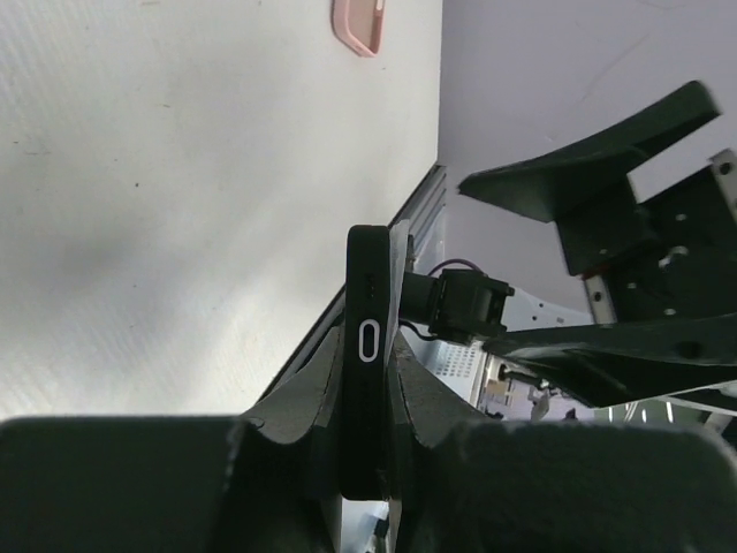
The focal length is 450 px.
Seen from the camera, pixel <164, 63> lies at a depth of 213 millimeters.
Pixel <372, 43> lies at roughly 407 millimeters from the camera.
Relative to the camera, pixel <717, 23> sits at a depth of 546 millimeters.
